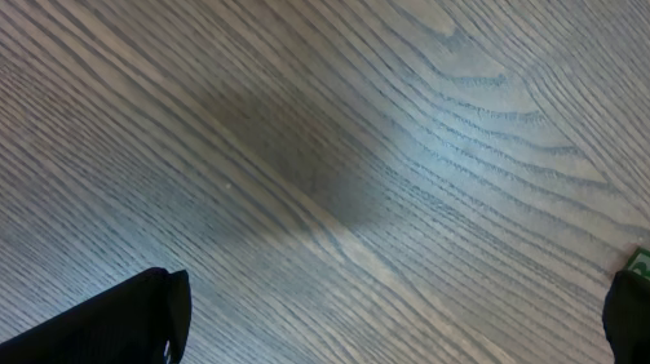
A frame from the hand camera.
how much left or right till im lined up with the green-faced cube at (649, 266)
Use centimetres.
About 16.2 cm to the right.
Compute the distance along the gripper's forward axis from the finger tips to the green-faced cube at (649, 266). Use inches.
I'd say 4.8 in.
